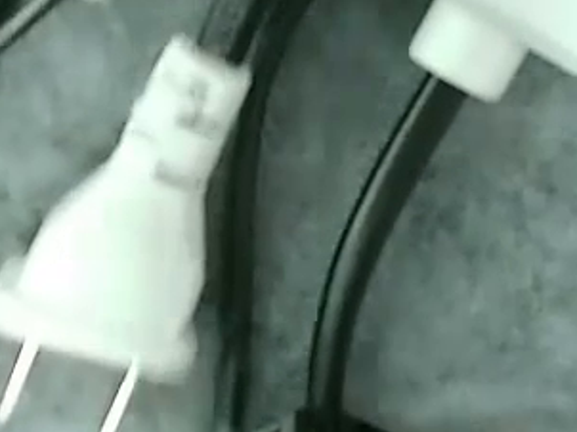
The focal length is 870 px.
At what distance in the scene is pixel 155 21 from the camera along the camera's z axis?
0.109m

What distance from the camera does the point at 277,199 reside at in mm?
117

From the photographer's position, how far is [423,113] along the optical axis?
0.328ft

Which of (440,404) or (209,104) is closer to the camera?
(209,104)

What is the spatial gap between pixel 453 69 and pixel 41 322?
0.057 metres

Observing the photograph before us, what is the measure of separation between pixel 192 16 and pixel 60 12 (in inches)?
0.61

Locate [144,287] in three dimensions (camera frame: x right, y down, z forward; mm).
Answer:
(-17, 9, 106)

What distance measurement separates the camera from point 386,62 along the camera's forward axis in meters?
0.111

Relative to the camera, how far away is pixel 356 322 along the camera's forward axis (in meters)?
0.110

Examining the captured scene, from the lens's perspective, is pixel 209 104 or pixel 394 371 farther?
pixel 394 371

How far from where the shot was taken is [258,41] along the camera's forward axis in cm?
10.6

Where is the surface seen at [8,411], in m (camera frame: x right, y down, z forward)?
(-0.038, 0.027, 0.124)

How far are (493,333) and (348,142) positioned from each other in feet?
0.108

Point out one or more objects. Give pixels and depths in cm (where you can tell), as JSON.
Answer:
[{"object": "white two-prong plug", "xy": [104, 283], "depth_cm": 10.5}, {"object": "black cord", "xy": [371, 226]}]

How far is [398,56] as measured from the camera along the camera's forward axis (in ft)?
0.365

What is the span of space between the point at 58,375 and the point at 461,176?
0.061 meters

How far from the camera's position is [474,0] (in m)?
0.090
